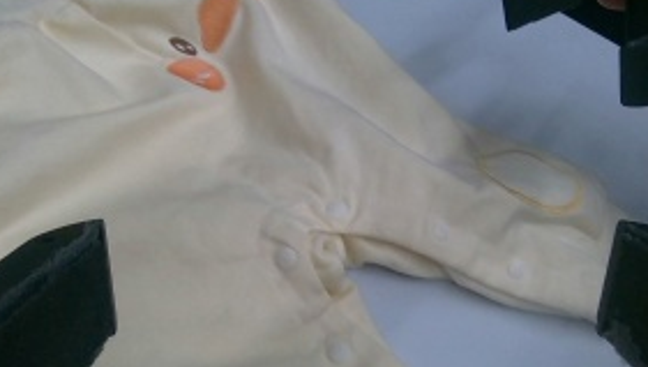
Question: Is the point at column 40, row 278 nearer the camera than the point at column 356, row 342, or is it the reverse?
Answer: the point at column 40, row 278

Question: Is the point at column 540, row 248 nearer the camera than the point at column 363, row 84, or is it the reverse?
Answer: the point at column 540, row 248

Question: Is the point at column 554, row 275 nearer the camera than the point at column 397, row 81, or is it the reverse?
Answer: the point at column 554, row 275

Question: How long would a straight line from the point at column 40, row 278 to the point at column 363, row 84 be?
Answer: 0.228 meters

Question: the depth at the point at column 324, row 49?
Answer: 0.286 meters

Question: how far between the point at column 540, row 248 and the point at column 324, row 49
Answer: 0.155 meters

